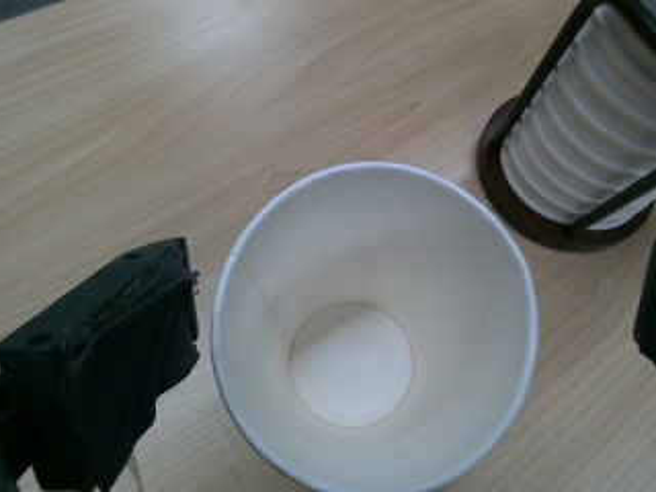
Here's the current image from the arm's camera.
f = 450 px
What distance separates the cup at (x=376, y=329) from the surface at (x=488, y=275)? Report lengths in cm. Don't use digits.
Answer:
nine centimetres
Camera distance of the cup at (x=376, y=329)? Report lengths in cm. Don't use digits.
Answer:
twenty-two centimetres
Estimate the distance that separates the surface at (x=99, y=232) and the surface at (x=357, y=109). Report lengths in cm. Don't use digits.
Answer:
sixteen centimetres
